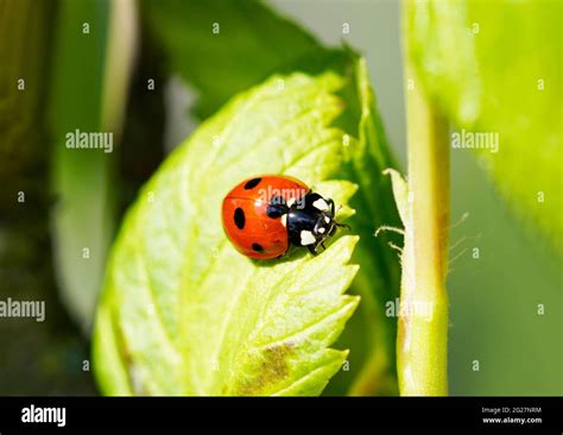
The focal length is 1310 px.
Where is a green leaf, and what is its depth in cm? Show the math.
Location: (215, 285)
Edges: (175, 392), (305, 76)
Size in pixels = sqrt((305 - 175)^2 + (392 - 76)^2) = 342 px
Real size: about 2.4 cm
Distance = focal length * real size / size in pixels = 1310 * 2.4 / 342 = 9.2 cm
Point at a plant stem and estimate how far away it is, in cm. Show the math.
Location: (425, 252)
Edges: (406, 55), (423, 395)
Size in pixels = sqrt((423 - 406)^2 + (395 - 55)^2) = 340 px
Real size: about 2.0 cm
Distance = focal length * real size / size in pixels = 1310 * 2.0 / 340 = 7.7 cm
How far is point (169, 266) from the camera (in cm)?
9.5
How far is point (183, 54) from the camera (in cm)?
10.9
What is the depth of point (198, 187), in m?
0.094
